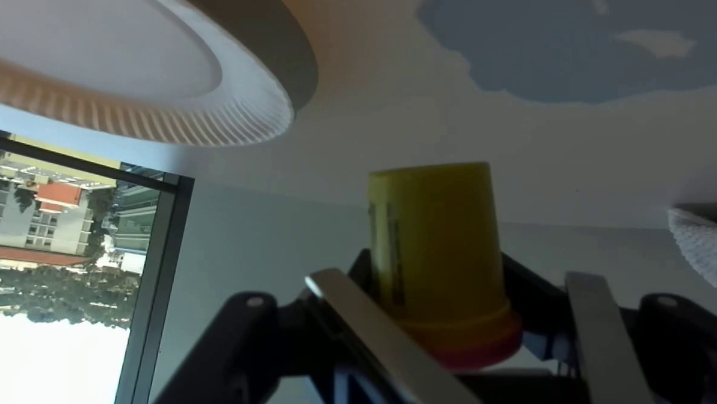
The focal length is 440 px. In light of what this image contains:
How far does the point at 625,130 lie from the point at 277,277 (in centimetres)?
90.7

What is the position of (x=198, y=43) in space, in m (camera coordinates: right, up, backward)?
(-0.071, 0.071, -0.197)

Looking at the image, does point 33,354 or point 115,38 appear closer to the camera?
point 115,38

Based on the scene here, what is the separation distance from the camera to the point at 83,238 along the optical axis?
2174 mm

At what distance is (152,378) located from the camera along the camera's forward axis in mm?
1392

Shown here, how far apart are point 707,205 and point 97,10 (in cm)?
39.7

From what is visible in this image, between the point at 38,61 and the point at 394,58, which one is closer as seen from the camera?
the point at 394,58

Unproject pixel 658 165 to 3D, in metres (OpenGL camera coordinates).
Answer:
(0.181, 0.022, -0.270)

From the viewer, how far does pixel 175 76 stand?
236 mm

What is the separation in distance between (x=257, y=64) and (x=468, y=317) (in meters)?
0.117

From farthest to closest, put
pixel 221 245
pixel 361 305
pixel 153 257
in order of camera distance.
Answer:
pixel 153 257 → pixel 221 245 → pixel 361 305

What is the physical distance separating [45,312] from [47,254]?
280mm

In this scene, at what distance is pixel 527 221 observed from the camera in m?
0.482

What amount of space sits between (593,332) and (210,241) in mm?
1264

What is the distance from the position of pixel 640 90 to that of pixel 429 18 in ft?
0.322

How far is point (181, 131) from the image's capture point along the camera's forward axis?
0.956ft

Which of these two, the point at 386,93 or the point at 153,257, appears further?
the point at 153,257

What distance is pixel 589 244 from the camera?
49.9 cm

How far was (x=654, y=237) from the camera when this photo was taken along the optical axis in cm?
46.1

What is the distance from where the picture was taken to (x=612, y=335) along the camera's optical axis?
0.303 feet

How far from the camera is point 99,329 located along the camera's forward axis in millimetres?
2060

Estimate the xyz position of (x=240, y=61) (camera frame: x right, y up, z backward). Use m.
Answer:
(-0.053, 0.063, -0.198)

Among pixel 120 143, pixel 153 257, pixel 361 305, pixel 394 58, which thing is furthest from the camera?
pixel 153 257
